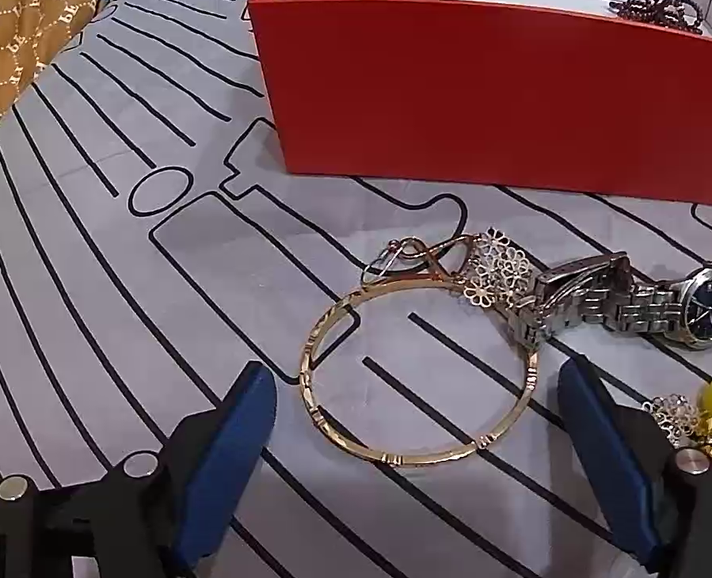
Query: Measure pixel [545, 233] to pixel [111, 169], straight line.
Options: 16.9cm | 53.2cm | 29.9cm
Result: 16.9cm
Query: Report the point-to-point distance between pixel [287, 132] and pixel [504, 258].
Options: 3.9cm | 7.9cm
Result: 7.9cm
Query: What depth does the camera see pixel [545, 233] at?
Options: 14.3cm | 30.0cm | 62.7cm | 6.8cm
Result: 14.3cm
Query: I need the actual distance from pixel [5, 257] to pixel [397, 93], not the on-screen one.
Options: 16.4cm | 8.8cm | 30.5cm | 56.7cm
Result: 16.4cm
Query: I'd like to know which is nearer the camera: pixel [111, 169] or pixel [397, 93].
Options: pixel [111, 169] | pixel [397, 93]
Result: pixel [397, 93]
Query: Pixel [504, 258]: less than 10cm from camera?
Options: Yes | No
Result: No
